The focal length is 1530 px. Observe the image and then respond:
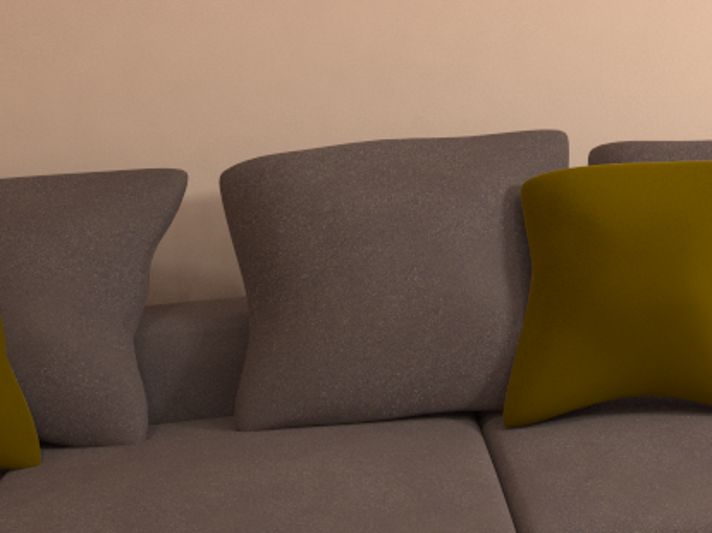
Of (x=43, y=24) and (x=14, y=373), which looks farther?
(x=43, y=24)

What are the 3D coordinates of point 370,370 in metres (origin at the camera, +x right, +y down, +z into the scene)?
(0.03, 0.22, 3.19)

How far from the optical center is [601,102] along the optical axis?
3835 millimetres

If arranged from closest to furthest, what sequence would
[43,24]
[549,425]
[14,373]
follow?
[549,425]
[14,373]
[43,24]

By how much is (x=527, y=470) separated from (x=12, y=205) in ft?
4.42

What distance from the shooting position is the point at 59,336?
10.8 feet

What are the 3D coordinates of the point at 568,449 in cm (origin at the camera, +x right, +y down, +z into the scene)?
(40, 35, 288)

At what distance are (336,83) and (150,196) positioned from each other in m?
0.60

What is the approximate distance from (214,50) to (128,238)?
61 centimetres

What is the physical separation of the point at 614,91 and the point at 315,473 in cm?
147

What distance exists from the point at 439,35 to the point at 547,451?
1.30m

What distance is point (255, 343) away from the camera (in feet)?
10.9

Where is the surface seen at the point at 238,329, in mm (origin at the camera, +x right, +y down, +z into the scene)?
(-259, 142, 3454)

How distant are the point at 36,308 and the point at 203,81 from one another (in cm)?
79

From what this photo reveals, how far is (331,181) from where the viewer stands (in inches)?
130

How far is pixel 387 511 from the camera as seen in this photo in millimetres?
2653

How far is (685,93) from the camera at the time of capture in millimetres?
3834

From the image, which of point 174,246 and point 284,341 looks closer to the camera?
point 284,341

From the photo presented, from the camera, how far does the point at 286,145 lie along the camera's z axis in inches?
151

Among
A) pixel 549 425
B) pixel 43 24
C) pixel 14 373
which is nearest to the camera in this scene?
pixel 549 425

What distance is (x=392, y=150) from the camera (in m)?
3.38

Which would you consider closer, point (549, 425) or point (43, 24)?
point (549, 425)

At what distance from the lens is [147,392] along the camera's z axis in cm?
348
